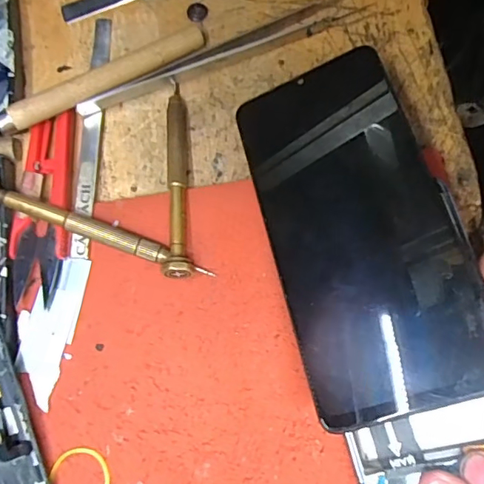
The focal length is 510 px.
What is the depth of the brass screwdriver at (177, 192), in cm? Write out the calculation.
Opposite edges: (177, 83), (177, 277)
Real span across the line of sight ≈ 9.1 cm
Span in the image = 277 - 83 = 194 px
Distance from the camera = focal length · real span / span in the image = 510 · 9.1 / 194 = 23.9 cm
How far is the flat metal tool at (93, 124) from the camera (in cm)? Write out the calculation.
Opposite edges: (100, 18), (76, 258)
Real span across the line of sight ≈ 11.9 cm
Span in the image = √((100 - 76)² + (258 - 18)²) = 241 px
Distance from the camera = focal length · real span / span in the image = 510 · 11.9 / 241 = 25.2 cm
